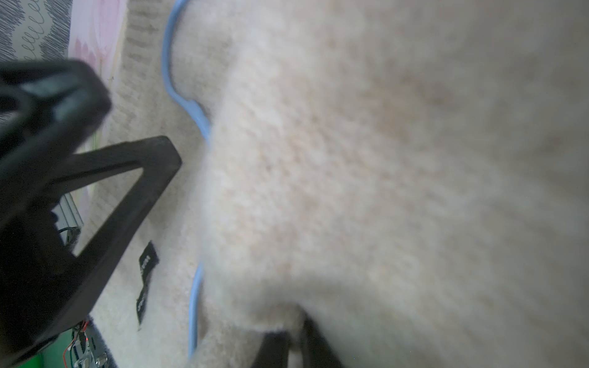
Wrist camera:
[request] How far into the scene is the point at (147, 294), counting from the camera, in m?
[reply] 0.124
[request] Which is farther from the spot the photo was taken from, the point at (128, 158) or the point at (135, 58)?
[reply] point at (135, 58)
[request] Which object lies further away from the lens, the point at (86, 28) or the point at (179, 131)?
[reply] point at (86, 28)
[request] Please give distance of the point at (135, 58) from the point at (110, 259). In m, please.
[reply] 0.112
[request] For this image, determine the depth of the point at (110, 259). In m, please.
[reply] 0.084
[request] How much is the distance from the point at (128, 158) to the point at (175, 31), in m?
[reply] 0.065
